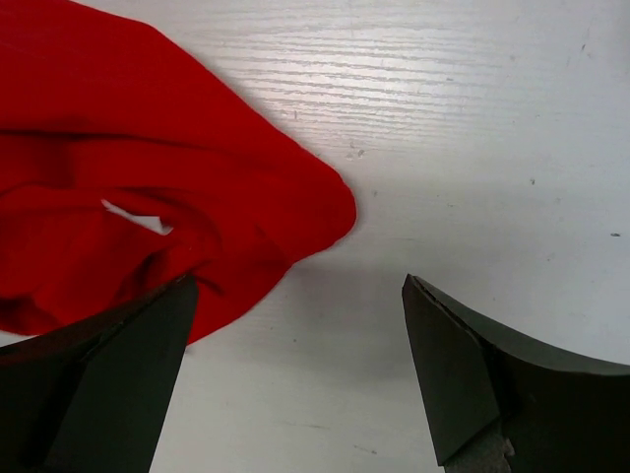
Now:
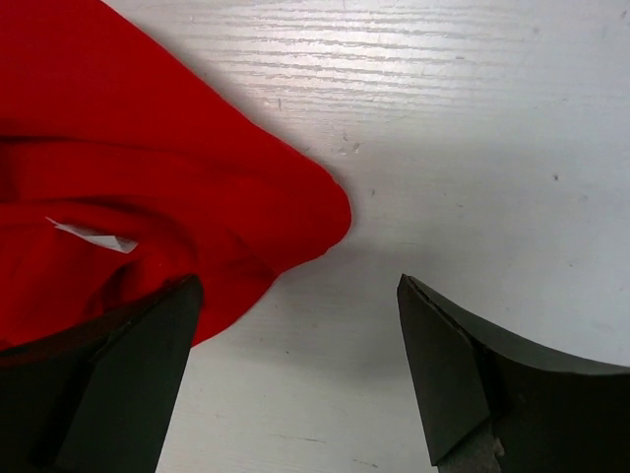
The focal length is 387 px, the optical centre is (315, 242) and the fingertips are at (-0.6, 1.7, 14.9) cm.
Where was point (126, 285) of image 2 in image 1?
[151, 273]
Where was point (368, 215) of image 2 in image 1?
[371, 213]
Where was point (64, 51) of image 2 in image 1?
[124, 66]
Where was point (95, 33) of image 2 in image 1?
[151, 51]
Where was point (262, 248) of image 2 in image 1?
[279, 237]
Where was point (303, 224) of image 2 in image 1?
[315, 217]
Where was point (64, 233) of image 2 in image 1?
[112, 216]
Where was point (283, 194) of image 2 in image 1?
[299, 190]
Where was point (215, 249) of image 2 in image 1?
[237, 238]
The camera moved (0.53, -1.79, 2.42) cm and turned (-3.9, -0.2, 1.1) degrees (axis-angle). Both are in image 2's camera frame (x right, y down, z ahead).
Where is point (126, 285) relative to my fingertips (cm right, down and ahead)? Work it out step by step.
Same point in image 1: (151, 273)
Lens distortion: small
Corrected for the turn = (151, 273) rotated by (3.9, 0.2, -1.1) degrees = (154, 250)
Shift in y = 250 - 285 = -35 px
Pixels from centre = 250 - 242 = 8 px
Depth = (focal length * move down - pixels from centre * move ahead) / shift = (387 * (-1.79) - 8 * 2.42) / (-35) = (-692.73 - 19.36) / (-35) = -712.09 / (-35) = 20.3 cm
Right of the camera = (x - centre x) * depth / focal length = (126 - 315) * 20.3 / 387 = -9.9 cm
Down from the camera = (y - centre y) * depth / focal length = (285 - 242) * 20.3 / 387 = 2.3 cm
Offset = (right, down, depth) - fingertips = (-9.9, 2.3, 20.3) - (-0.6, 1.7, 14.9) = (-9.3, 0.6, 5.4) cm
Between the fingers? no
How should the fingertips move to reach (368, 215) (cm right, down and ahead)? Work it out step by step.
Same point in image 1: (371, 213)
Lens distortion: small
Corrected for the turn = (371, 213) rotated by (3.9, 0.2, -1.1) degrees = (372, 185)
Shift in y = 185 - 215 = -30 px
Pixels from centre = 185 - 242 = -57 px
Depth = (focal length * move down - pixels from centre * move ahead) / shift = (387 * (-1.79) - (-57) * 2.42) / (-30) = (-692.73 - (-137.94)) / (-30) = -554.79 / (-30) = 18.5 cm
Right of the camera = (x - centre x) * depth / focal length = (368 - 315) * 18.5 / 387 = 2.5 cm
Down from the camera = (y - centre y) * depth / focal length = (215 - 242) * 18.5 / 387 = -1.3 cm
Offset = (right, down, depth) - fingertips = (2.5, -1.3, 18.5) - (-0.6, 1.7, 14.9) = (3.1, -3.0, 3.6) cm
Between the fingers? no
